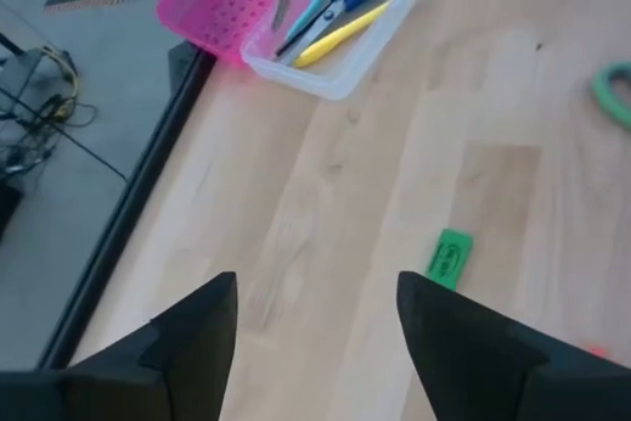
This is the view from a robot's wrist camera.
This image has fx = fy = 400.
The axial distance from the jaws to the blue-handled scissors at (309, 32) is 0.350 meters.
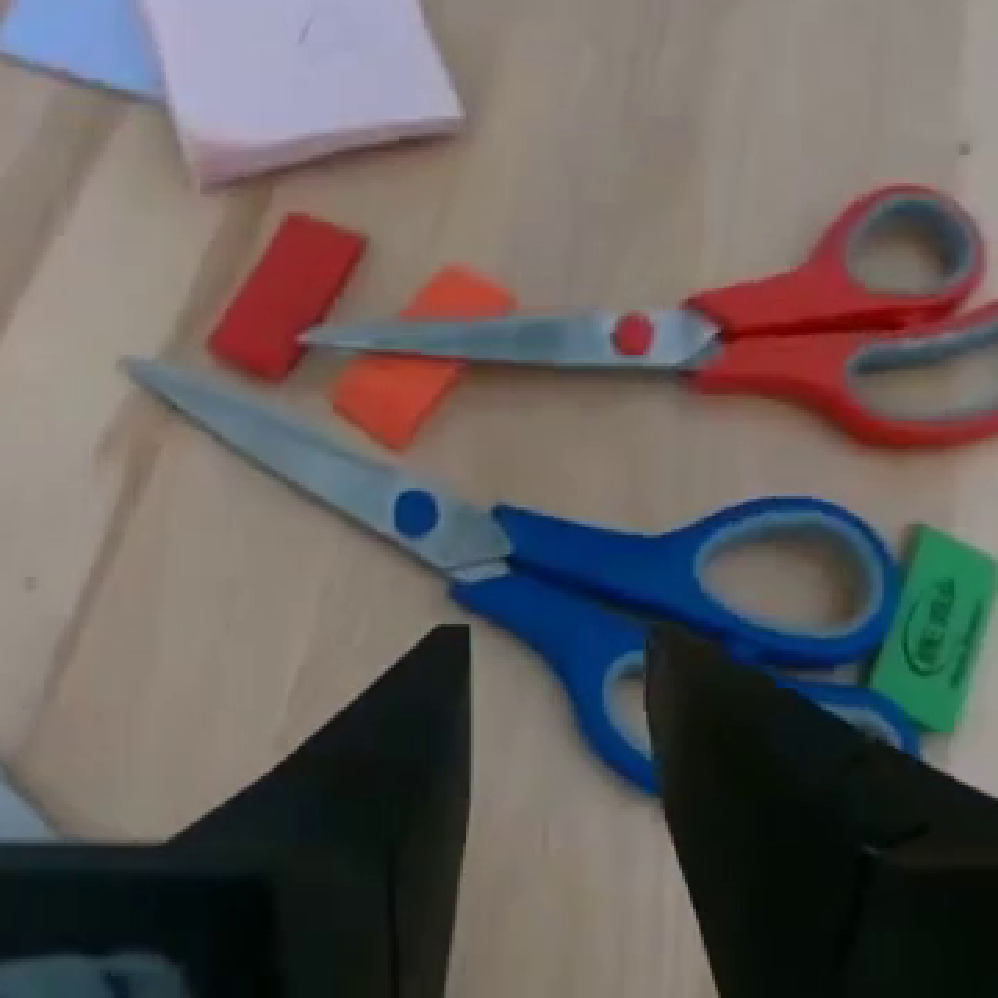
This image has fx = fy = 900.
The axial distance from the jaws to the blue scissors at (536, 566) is 0.082 meters.
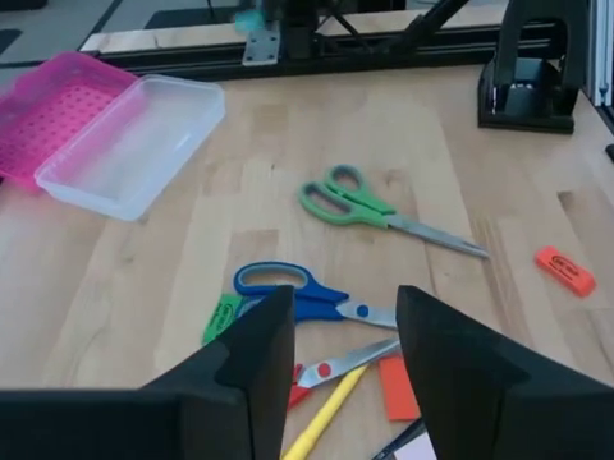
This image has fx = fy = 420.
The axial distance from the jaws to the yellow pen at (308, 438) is 0.122 meters.
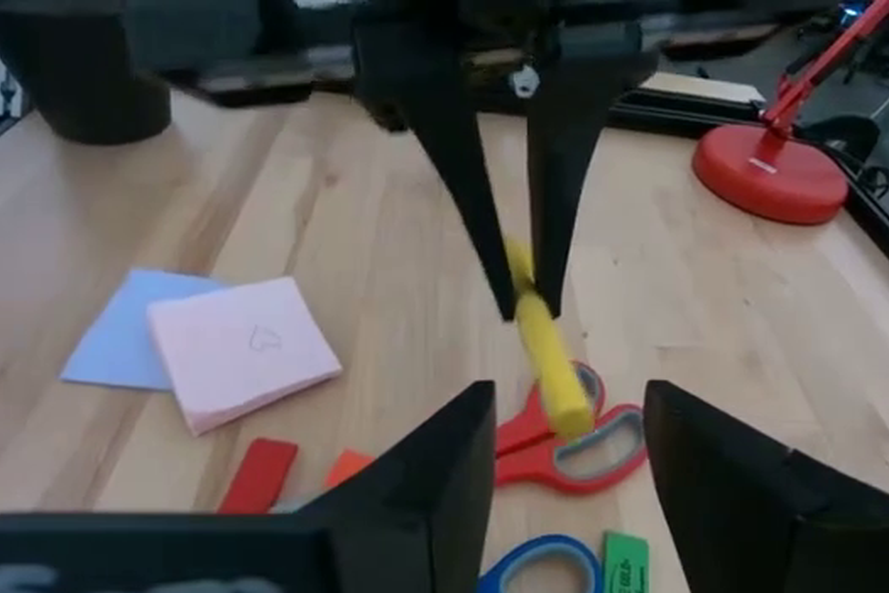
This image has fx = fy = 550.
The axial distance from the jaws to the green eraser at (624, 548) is 0.100 meters.
